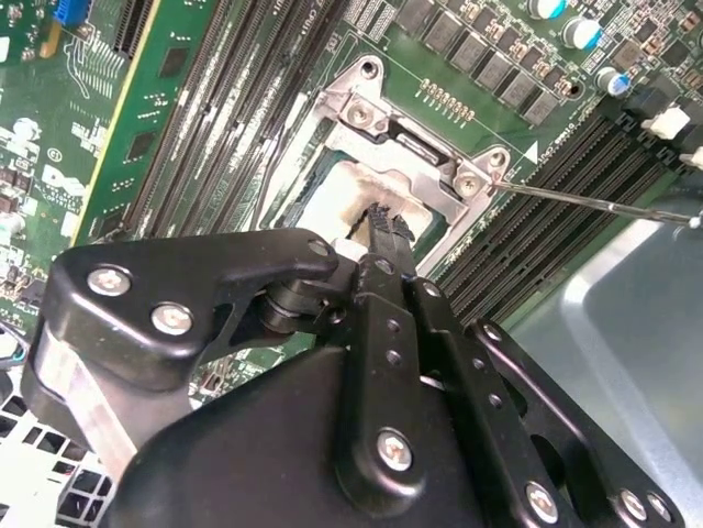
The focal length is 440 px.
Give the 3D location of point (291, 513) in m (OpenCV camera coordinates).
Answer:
(-0.007, 0.031, 0.054)

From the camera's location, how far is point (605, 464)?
0.088 meters

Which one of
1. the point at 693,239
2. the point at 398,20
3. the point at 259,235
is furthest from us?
the point at 693,239

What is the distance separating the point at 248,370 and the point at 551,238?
15.5 cm

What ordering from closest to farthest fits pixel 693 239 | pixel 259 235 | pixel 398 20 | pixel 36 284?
pixel 259 235 → pixel 398 20 → pixel 693 239 → pixel 36 284

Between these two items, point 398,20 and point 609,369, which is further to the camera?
point 609,369

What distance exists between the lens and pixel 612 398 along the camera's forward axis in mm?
148

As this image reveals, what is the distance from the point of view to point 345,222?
0.166 meters

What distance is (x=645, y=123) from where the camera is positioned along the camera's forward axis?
0.454 ft

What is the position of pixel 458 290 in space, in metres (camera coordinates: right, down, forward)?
(0.047, 0.013, 0.189)

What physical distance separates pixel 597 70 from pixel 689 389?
104 mm

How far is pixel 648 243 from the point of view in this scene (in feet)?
0.549

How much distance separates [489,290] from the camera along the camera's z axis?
0.620ft

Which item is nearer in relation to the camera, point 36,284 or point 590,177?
point 590,177

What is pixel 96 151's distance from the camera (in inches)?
6.29

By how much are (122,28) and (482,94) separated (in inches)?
4.50

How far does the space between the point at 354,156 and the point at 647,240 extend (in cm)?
11.9

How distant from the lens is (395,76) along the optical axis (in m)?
0.143

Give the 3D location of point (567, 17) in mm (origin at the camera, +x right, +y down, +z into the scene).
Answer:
(67, -75, 132)

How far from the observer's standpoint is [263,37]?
0.137 metres

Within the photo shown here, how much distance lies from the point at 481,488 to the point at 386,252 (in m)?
0.076

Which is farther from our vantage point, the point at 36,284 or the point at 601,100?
the point at 36,284

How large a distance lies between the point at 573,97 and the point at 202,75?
124 mm
